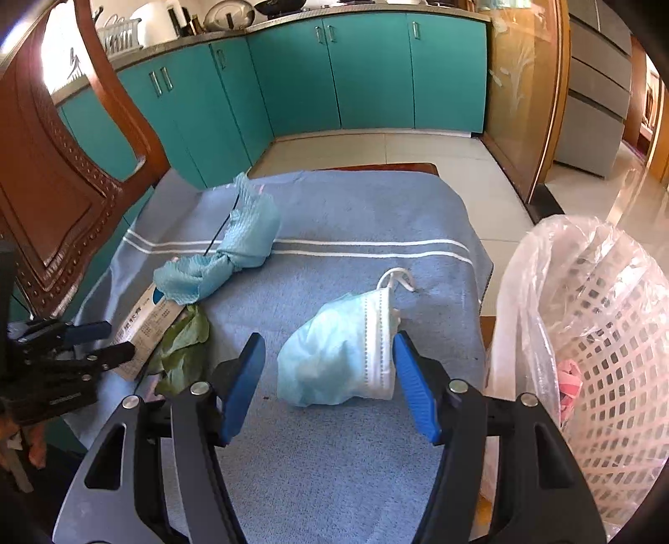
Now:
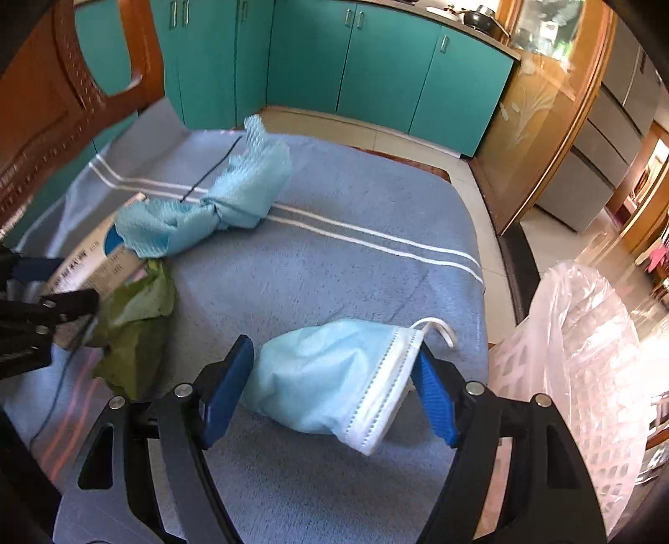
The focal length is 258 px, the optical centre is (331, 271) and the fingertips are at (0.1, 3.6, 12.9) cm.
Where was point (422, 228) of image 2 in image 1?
[404, 227]
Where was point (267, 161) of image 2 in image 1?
[258, 211]
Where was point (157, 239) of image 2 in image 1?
[190, 289]
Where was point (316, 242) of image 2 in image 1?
[312, 263]
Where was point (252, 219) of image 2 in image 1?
[258, 259]
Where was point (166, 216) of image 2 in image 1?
[193, 270]
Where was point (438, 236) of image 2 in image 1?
[420, 230]
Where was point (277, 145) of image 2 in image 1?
[262, 197]
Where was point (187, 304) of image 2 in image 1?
[219, 332]
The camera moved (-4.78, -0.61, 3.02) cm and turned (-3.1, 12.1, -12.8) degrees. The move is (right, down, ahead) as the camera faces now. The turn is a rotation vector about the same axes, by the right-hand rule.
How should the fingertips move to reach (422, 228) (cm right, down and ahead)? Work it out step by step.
Match in image 1: (404, 227)
Lens distortion: small
With the camera's turn undone = (404, 227) rotated by (3.1, -12.1, 12.8) degrees = (358, 225)
Shift in x = 358 - 422 = -64 px
Pixels from centre = 358 - 331 = 27 px
Depth = (focal length * move right - pixels from centre * move ahead) / shift = (258 * (-4.78) - 27 * 3.02) / (-64) = (-1233.24 - 81.54) / (-64) = -1314.78 / (-64) = 20.5 cm
Right of the camera ≈ 7.7 cm
Down from the camera ≈ -3.6 cm
Offset = (right, down, depth) - fingertips = (7.7, -3.6, 20.5) - (0.1, 3.6, 12.9) = (7.6, -7.2, 7.6) cm
Between the fingers? no
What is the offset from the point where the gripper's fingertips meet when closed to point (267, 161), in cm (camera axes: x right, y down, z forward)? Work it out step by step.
Match in image 1: (258, 211)
Lens distortion: small
With the camera's turn undone = (258, 211) rotated by (3.1, -12.1, 12.8) degrees = (212, 168)
Shift in x = 212 - 267 = -55 px
Pixels from centre = 212 - 331 = -119 px
Depth = (focal length * move right - pixels from centre * move ahead) / shift = (258 * (-4.78) - (-119) * 3.02) / (-55) = (-1233.24 - (-359.38)) / (-55) = -873.86 / (-55) = 15.9 cm
Right of the camera ≈ -4.2 cm
Down from the camera ≈ -7.3 cm
Offset = (right, down, depth) - fingertips = (-4.2, -7.3, 15.9) - (0.1, 3.6, 12.9) = (-4.3, -10.9, 3.0) cm
Between the fingers? no
